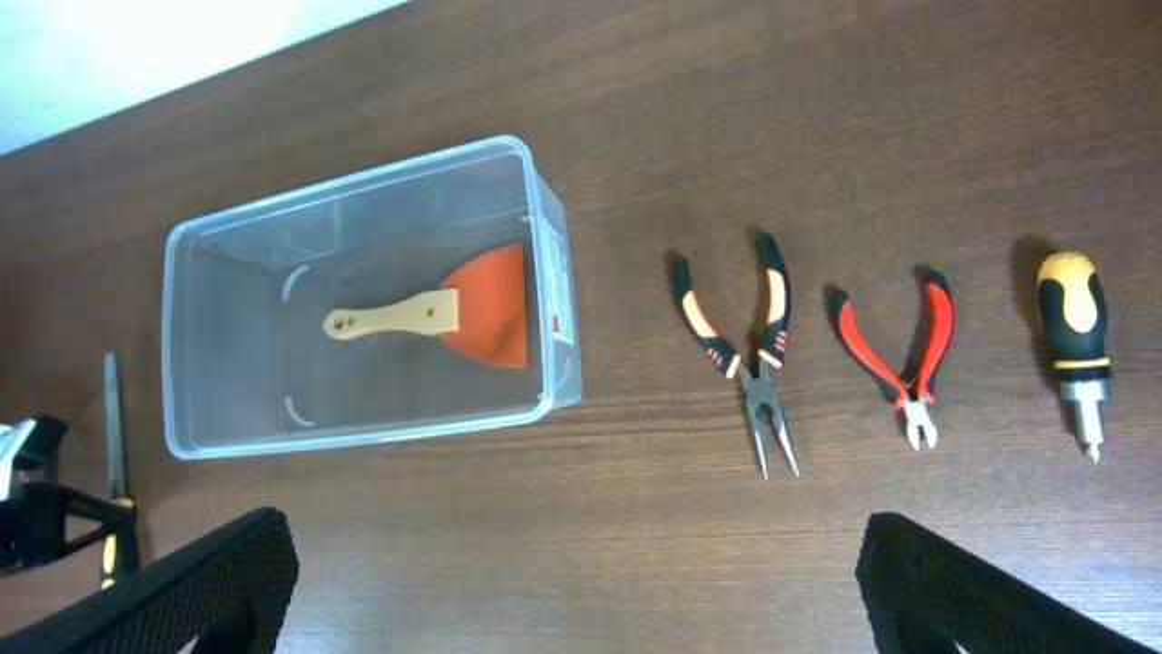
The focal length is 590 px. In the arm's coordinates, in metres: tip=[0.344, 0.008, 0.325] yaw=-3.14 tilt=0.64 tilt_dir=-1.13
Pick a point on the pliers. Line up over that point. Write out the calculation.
Pliers: pixel (765, 407)
Where the gripper would land: (723, 442)
Offset right in the picture ≈ 0.028 m
Offset up in the picture ≈ 0.025 m
Picture right, in the arm's axes = (cos(yaw), sin(yaw)) = (cos(-3.14), sin(-3.14)) = (-1.000, -0.002)
Picture up, in the arm's axes = (-sin(yaw), cos(yaw)) = (0.002, -1.000)
Move = offset right × picture right + offset up × picture up = 0.028 × (-1.000, -0.002) + 0.025 × (0.002, -1.000) = (-0.028, -0.025) m
Goal = tip + move = (0.344, 0.008) + (-0.028, -0.025) = (0.316, -0.017) m
Length of the move = √((-0.028)² + (-0.025)²) = 0.038 m
Lined up before the move (within 0.02 m)? 0.038 ≥ 0.02, so no
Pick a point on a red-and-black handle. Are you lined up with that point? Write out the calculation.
Red-and-black handle: pixel (719, 351)
Where the gripper would land: (723, 442)
Offset right in the picture ≈ 0.000 m
Offset up in the picture ≈ 0.063 m
Picture right, in the arm's axes = (cos(yaw), sin(yaw)) = (cos(-3.14), sin(-3.14)) = (-1.000, -0.002)
Picture up, in the arm's axes = (-sin(yaw), cos(yaw)) = (0.002, -1.000)
Move = offset right × picture right + offset up × picture up = 0.000 × (-1.000, -0.002) + 0.063 × (0.002, -1.000) = (0.000, -0.063) m
Goal = tip + move = (0.344, 0.008) + (0.000, -0.063) = (0.344, -0.055) m
Length of the move = √(0.000² + (-0.063)²) = 0.063 m
Lined up (within 0.02 m)? 0.063 ≥ 0.02, so no
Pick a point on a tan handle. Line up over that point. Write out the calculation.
Tan handle: pixel (425, 315)
Where the gripper would land: (723, 442)
Offset right in the picture ≈ -0.230 m
Offset up in the picture ≈ 0.096 m
Picture right, in the arm's axes = (cos(yaw), sin(yaw)) = (cos(-3.14), sin(-3.14)) = (-1.000, -0.002)
Picture up, in the arm's axes = (-sin(yaw), cos(yaw)) = (0.002, -1.000)
Move = offset right × picture right + offset up × picture up = -0.230 × (-1.000, -0.002) + 0.096 × (0.002, -1.000) = (0.230, -0.096) m
Goal = tip + move = (0.344, 0.008) + (0.230, -0.096) = (0.574, -0.088) m
Length of the move = √(0.230² + (-0.096)²) = 0.249 m
Lined up before the move (within 0.02 m)? 0.249 ≥ 0.02, so no
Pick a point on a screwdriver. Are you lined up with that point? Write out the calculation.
Screwdriver: pixel (1072, 300)
Where the gripper would land: (723, 442)
Offset right in the picture ≈ 0.198 m
Offset up in the picture ≈ 0.086 m
Picture right, in the arm's axes = (cos(yaw), sin(yaw)) = (cos(-3.14), sin(-3.14)) = (-1.000, -0.002)
Picture up, in the arm's axes = (-sin(yaw), cos(yaw)) = (0.002, -1.000)
Move = offset right × picture right + offset up × picture up = 0.198 × (-1.000, -0.002) + 0.086 × (0.002, -1.000) = (-0.198, -0.086) m
Goal = tip + move = (0.344, 0.008) + (-0.198, -0.086) = (0.146, -0.078) m
Length of the move = √((-0.198)² + (-0.086)²) = 0.216 m
Lined up (within 0.02 m)? 0.216 ≥ 0.02, so no
